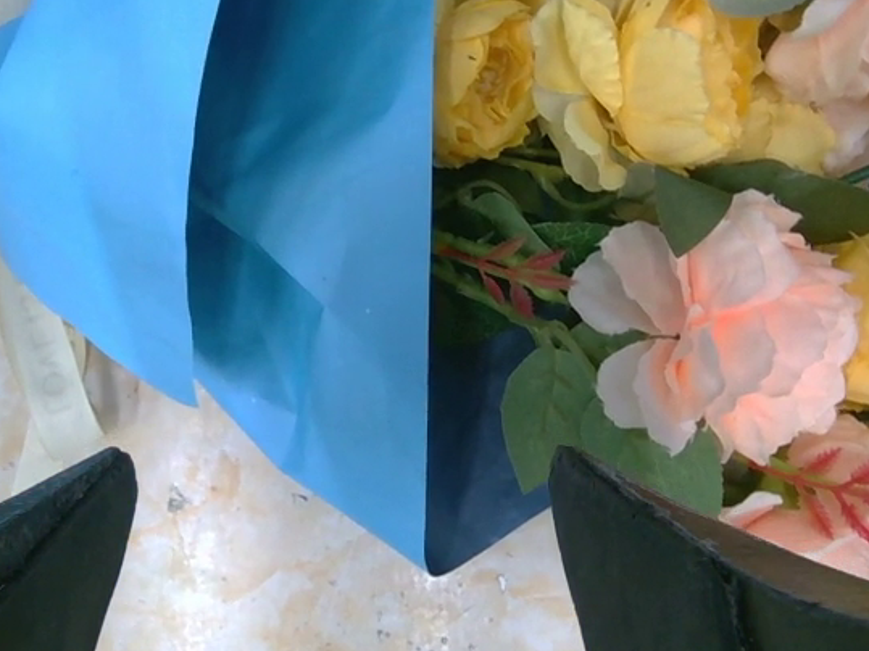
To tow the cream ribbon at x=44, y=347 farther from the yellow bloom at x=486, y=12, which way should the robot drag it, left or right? left
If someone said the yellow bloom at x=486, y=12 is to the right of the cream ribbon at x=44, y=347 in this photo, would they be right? yes
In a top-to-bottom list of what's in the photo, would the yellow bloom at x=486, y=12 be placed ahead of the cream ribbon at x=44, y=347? yes
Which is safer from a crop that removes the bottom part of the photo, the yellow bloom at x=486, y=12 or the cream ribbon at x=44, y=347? the yellow bloom
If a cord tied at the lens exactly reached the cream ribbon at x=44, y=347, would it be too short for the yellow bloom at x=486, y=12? no
